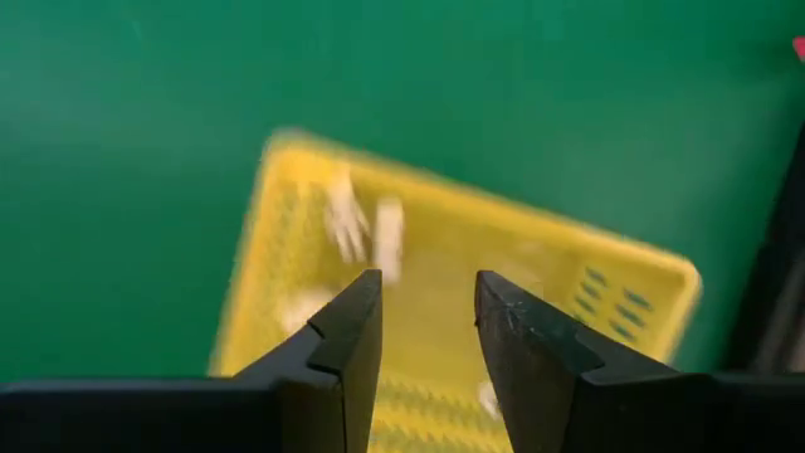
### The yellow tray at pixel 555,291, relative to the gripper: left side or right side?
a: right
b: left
a

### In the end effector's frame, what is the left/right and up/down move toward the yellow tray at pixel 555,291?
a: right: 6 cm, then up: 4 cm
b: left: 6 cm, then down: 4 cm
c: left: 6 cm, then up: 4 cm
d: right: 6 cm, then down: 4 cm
d

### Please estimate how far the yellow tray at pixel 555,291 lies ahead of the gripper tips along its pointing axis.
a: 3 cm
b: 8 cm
b

